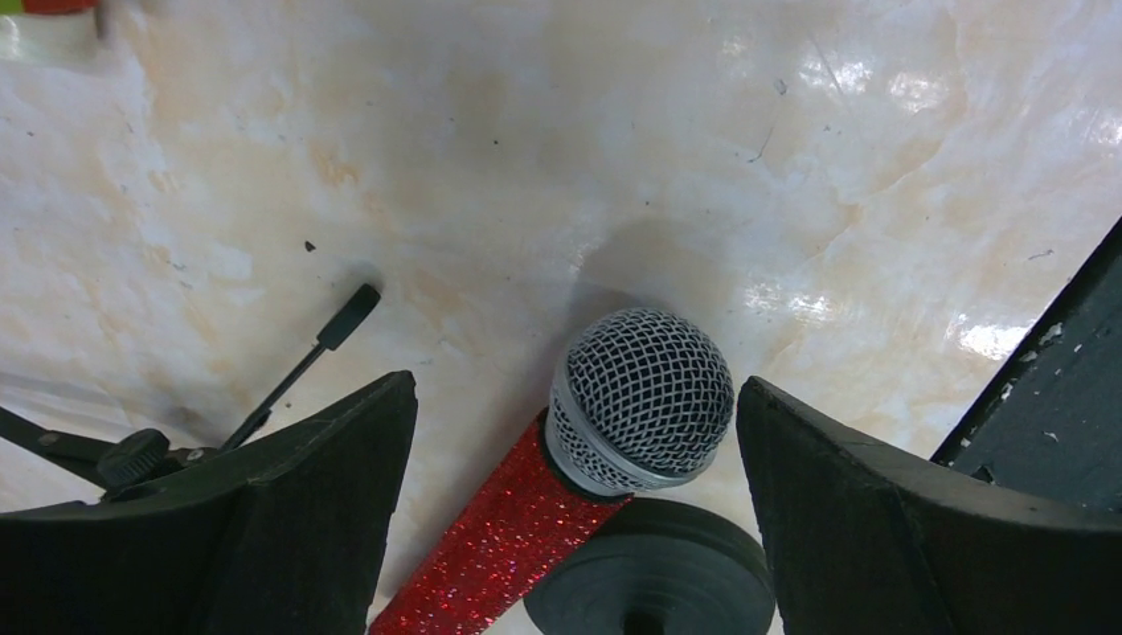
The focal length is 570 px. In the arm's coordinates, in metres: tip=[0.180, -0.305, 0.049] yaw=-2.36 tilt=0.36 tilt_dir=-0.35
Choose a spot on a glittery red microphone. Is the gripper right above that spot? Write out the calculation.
Glittery red microphone: at (625, 439)
Where the gripper would land: (570, 391)
Error right in the image ≈ 0.015 m
Error up in the image ≈ -0.003 m
Image right, in the arm's axes = (cos(yaw), sin(yaw)) = (cos(-2.36), sin(-2.36)) = (-0.710, -0.704)
Image up, in the arm's axes = (-sin(yaw), cos(yaw)) = (0.704, -0.710)
Move = error right · image right + error up · image up = 0.015 · (-0.710, -0.704) + (-0.003) · (0.704, -0.710) = (-0.013, -0.008) m
Target = tip + move = (0.180, -0.305) + (-0.013, -0.008) = (0.167, -0.313) m
Length of the move = √((-0.013)² + (-0.008)²) = 0.015 m
Lined up (within 0.02 m)? 0.015 < 0.02, so yes
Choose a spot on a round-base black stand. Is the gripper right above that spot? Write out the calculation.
Round-base black stand: at (667, 576)
Where the gripper would land: (570, 391)
Error right in the image ≈ 0.034 m
Error up in the image ≈ -0.114 m
Image right, in the arm's axes = (cos(yaw), sin(yaw)) = (cos(-2.36), sin(-2.36)) = (-0.710, -0.704)
Image up, in the arm's axes = (-sin(yaw), cos(yaw)) = (0.704, -0.710)
Move = error right · image right + error up · image up = 0.034 · (-0.710, -0.704) + (-0.114) · (0.704, -0.710) = (-0.104, 0.057) m
Target = tip + move = (0.180, -0.305) + (-0.104, 0.057) = (0.076, -0.248) m
Length of the move = √((-0.104)² + 0.057²) = 0.119 m
Lined up (within 0.02 m)? 0.119 ≥ 0.02, so no
